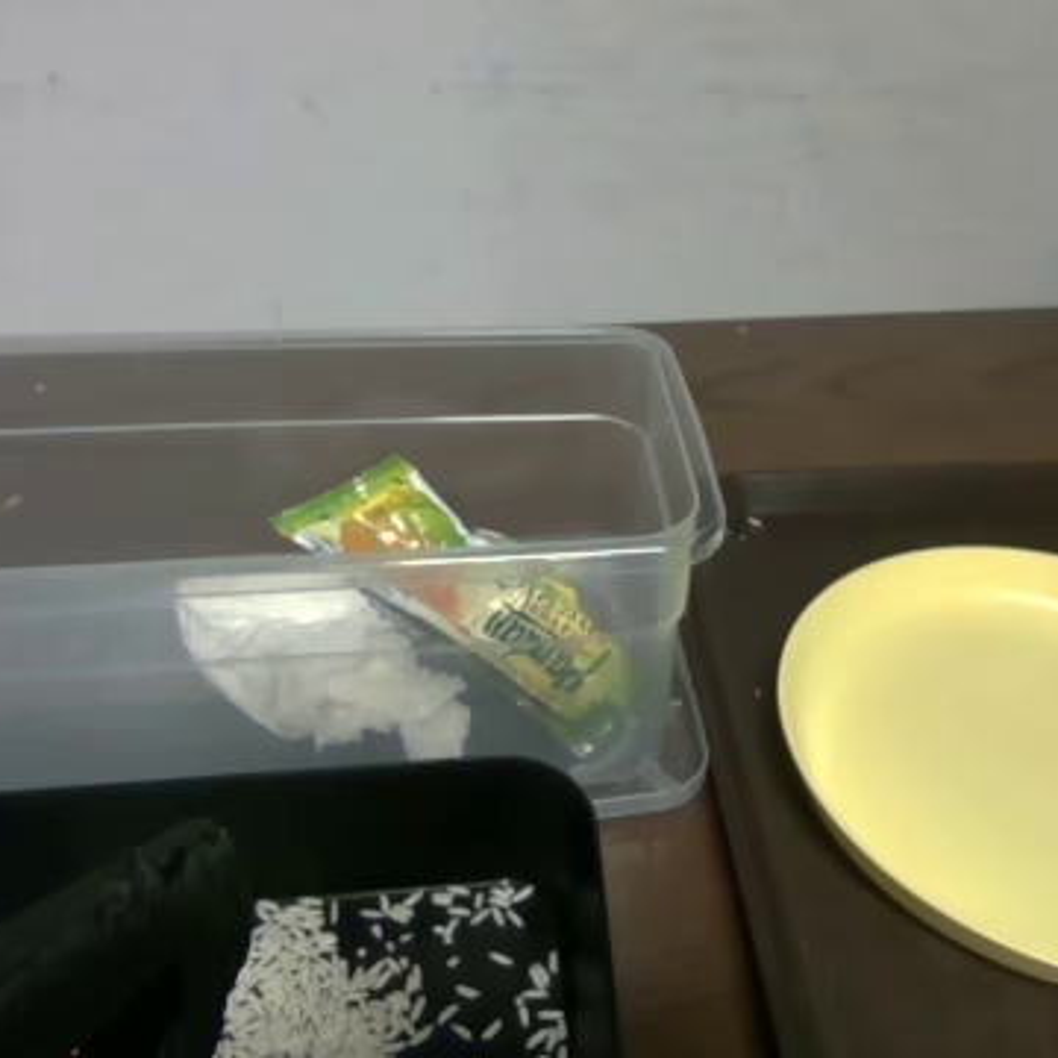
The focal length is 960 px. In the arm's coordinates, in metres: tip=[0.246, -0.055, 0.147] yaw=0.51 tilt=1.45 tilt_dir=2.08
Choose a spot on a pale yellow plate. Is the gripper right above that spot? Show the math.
Pale yellow plate: pixel (1021, 695)
Where the gripper would land: below the picture
Offset right in the picture ≈ 0.137 m
Offset up in the picture ≈ 0.189 m
Picture right, in the arm's axes = (cos(yaw), sin(yaw)) = (cos(0.51), sin(0.51)) = (0.873, 0.488)
Picture up, in the arm's axes = (-sin(yaw), cos(yaw)) = (-0.488, 0.873)
Move = offset right * picture right + offset up * picture up = 0.137 * (0.873, 0.488) + 0.189 * (-0.488, 0.873) = (0.027, 0.232) m
Target = tip + move = (0.246, -0.055) + (0.027, 0.232) = (0.273, 0.177) m
Length of the move = sqrt(0.027^2 + 0.232^2) = 0.234 m
Lined up (within 0.02 m)? 0.234 >= 0.02, so no
